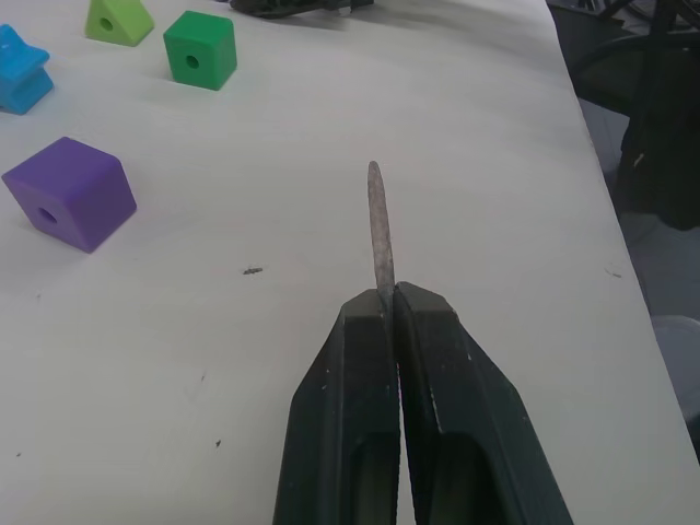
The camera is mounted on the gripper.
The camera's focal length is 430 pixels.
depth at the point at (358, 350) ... 7 cm.
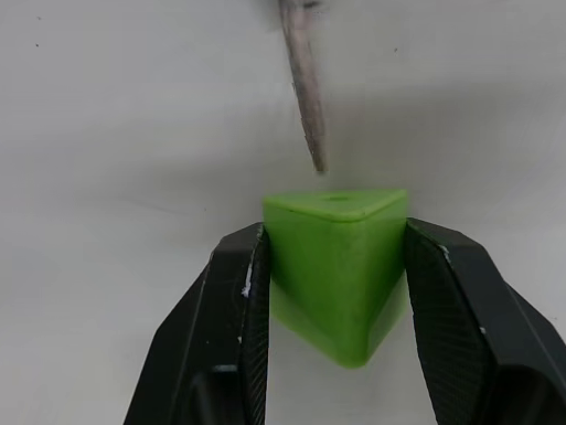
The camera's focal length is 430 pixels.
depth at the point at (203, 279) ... 7 cm.
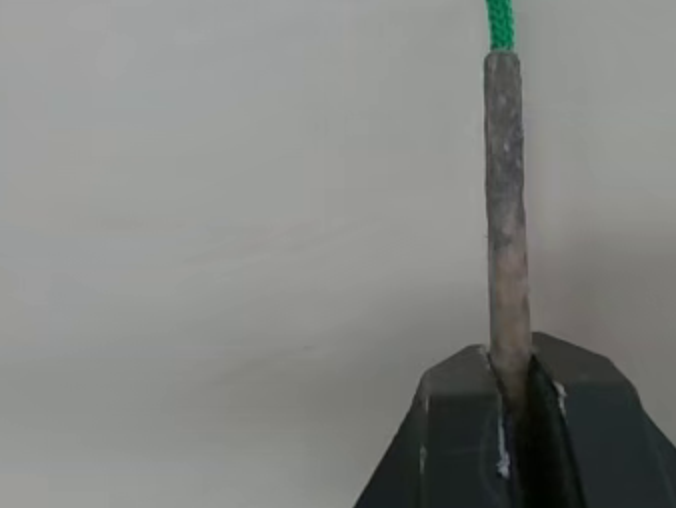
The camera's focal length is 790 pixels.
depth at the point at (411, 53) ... 11 cm.
